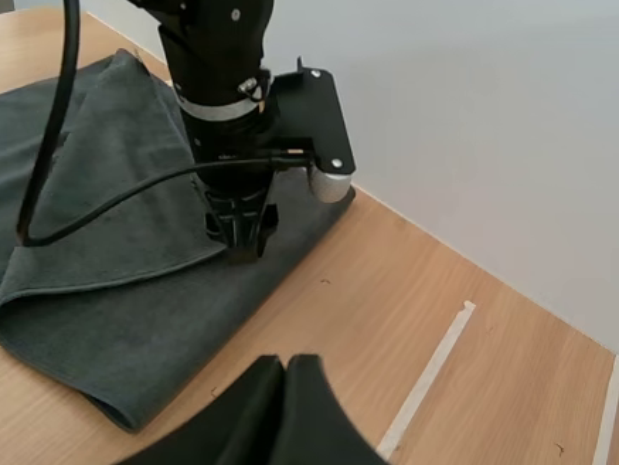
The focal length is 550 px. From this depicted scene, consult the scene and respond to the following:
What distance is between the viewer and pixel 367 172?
627 millimetres

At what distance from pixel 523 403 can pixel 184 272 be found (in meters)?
0.326

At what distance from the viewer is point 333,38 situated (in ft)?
1.855

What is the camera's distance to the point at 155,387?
15.74 inches

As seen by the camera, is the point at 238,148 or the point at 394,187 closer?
the point at 238,148

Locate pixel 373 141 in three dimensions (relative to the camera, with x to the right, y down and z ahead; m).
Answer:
(0.071, -0.101, 0.602)

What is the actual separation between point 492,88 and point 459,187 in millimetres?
113

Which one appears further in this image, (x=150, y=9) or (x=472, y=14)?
(x=472, y=14)

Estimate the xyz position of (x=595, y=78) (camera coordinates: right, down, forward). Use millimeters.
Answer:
(240, -130, 441)

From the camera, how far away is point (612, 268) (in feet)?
1.689

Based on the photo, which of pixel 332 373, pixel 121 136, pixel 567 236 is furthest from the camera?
pixel 121 136

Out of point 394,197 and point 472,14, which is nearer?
point 472,14

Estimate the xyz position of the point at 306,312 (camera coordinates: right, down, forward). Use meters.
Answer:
(-0.002, 0.072, 0.497)

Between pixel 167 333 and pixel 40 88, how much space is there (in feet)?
1.126

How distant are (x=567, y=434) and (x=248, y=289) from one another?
1.026 ft

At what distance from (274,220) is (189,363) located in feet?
0.421

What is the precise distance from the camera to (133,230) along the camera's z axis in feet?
1.668

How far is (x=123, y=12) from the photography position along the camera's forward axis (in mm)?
721

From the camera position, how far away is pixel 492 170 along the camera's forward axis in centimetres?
53.8

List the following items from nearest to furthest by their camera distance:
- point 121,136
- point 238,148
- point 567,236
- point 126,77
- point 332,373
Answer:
point 238,148
point 332,373
point 567,236
point 121,136
point 126,77

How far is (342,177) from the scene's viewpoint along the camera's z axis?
37.7cm

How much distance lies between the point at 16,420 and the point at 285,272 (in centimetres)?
24.0

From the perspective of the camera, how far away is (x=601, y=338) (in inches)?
21.99
